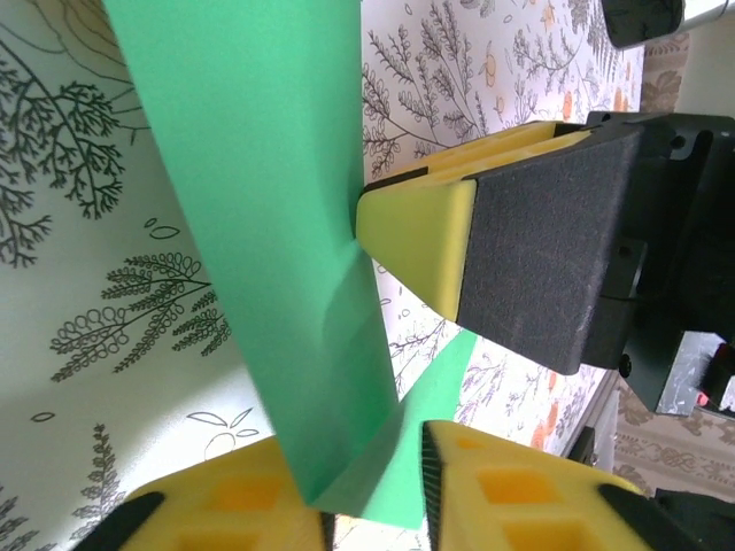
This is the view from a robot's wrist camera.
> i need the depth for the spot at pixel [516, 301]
roughly 10.7 centimetres
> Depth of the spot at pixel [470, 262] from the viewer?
roughly 10.5 centimetres
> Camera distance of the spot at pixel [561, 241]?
roughly 10.1 centimetres
